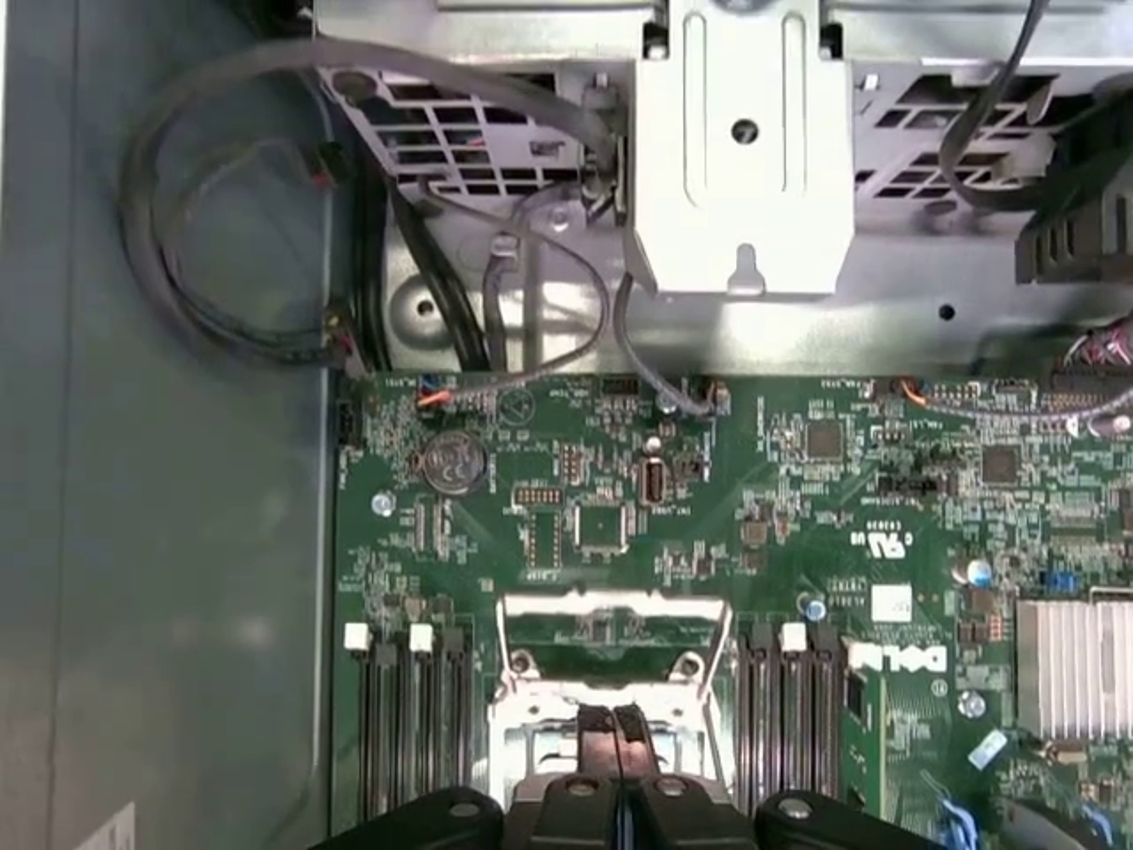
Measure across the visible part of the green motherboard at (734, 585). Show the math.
Real span: about 13.5 cm
Edges: (731, 791), (738, 377)
Apparent span = sqrt((738 - 731)^2 + (791 - 377)^2) = 414 px
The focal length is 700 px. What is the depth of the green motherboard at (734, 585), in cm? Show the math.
Distance = focal length * real span / apparent span = 700 * 13.5 / 414 = 22.8 cm
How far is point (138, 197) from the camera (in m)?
0.128
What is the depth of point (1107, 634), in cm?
21.9
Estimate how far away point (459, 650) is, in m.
0.215
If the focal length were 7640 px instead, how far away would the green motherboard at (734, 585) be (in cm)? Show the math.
Distance = focal length * real span / apparent span = 7640 * 13.5 / 414 = 249.1 cm
